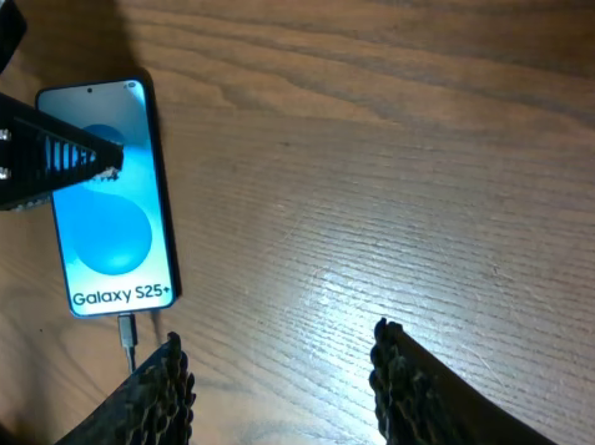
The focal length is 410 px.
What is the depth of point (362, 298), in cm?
22.0
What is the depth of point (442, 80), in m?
0.19
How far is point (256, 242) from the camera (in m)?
0.25
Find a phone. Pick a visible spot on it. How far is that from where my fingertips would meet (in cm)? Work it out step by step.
Where the fingertips would meet: at (268, 370), depth: about 9.5 cm
Phone: at (111, 212), depth: about 27.9 cm
Forward = object depth - fingertip depth = 27.9 - 9.5 = 18.4 cm
Right of the fingertips: about -10.8 cm
Down from the fingertips: about -4.2 cm
Distance = sqrt(forward^2 + right^2 + down^2) = sqrt(18.4^2 + (-10.8)^2 + (-4.2)^2) = 21.7 cm
